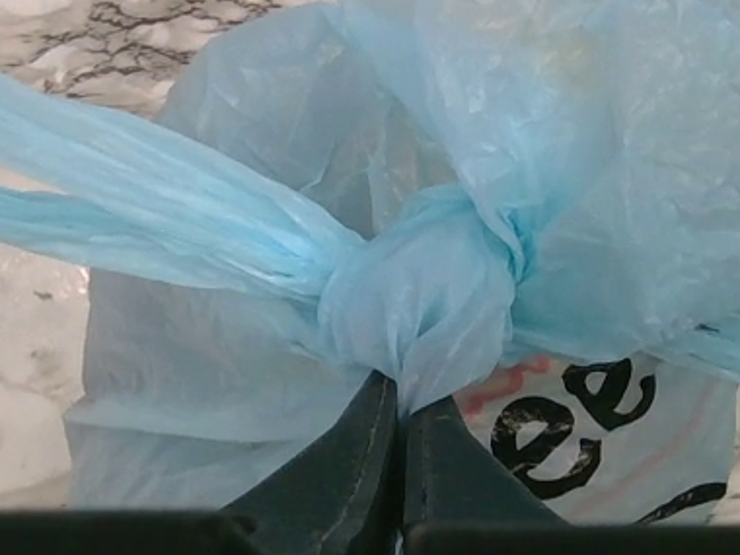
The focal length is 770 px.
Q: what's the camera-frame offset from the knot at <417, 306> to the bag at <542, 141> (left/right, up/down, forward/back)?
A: 2.1 centimeters to the right, 2.8 centimeters up and 0.1 centimeters back
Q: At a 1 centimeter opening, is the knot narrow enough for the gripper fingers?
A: No
